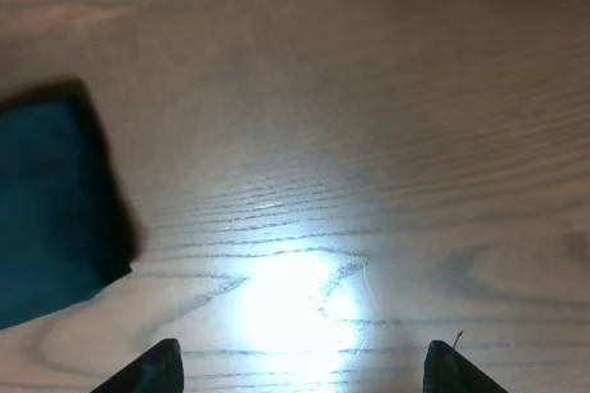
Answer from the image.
Q1. what's the side-to-side gap from the fingers to the black cloth located at (13,235)
Answer in a sentence.
A1. The lateral move that lines the hand up with the black cloth located at (13,235) is 0.184 m to the left.

Q2. remaining fingertip advance to the black cloth located at (13,235)? Answer in a sentence.
A2. Only counting the approach direction, the black cloth located at (13,235) is forward of the fingertip plane by 0.161 m.

